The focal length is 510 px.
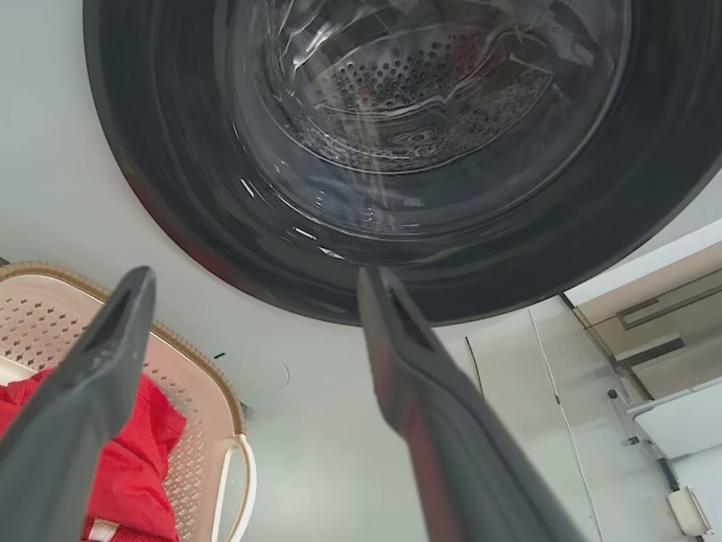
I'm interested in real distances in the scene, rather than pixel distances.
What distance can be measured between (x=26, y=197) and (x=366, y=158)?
328 millimetres

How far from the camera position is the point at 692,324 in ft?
14.04

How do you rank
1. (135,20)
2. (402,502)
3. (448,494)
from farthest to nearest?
(402,502), (135,20), (448,494)

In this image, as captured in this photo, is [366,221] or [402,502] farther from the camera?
[402,502]

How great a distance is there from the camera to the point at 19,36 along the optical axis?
13.50 inches

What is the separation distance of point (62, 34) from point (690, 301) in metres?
4.81

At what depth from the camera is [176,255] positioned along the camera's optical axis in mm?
495

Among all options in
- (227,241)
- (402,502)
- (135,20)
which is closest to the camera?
(135,20)

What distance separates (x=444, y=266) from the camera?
517 millimetres

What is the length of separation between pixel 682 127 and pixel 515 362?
2.00 metres

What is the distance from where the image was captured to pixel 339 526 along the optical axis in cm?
84.5

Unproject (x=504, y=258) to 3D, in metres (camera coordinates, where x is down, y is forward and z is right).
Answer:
(-0.011, 0.511, 0.131)

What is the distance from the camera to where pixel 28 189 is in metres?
0.43

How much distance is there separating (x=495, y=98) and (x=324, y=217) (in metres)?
0.18

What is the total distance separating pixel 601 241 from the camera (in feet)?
1.61

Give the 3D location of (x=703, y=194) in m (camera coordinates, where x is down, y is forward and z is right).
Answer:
(-0.066, 0.491, 0.290)

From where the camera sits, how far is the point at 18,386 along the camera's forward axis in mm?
425

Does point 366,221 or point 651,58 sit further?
point 366,221

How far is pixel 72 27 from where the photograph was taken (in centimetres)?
34.3

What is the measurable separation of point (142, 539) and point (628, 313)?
4.71m

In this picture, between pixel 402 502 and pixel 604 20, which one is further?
pixel 402 502

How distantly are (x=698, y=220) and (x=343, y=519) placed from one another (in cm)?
66.9

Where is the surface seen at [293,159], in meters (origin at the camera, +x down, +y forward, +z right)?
(-0.101, 0.458, -0.061)
